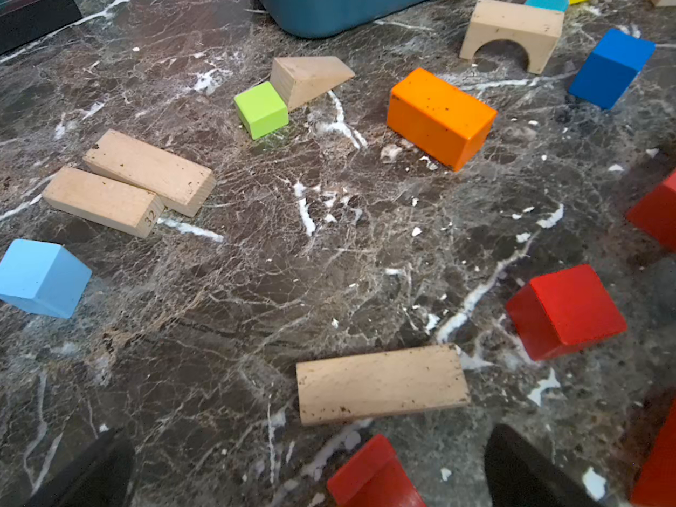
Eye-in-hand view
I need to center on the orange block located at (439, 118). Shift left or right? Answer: Right.
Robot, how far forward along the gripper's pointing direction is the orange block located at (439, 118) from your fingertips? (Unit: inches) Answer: 6.4 inches.
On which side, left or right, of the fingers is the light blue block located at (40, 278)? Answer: Left.
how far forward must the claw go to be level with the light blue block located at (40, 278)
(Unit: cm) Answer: 9.4 centimetres.
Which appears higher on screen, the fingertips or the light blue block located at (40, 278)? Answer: The light blue block located at (40, 278).
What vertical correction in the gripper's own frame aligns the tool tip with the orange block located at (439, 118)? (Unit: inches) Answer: Up by 2.0 inches.
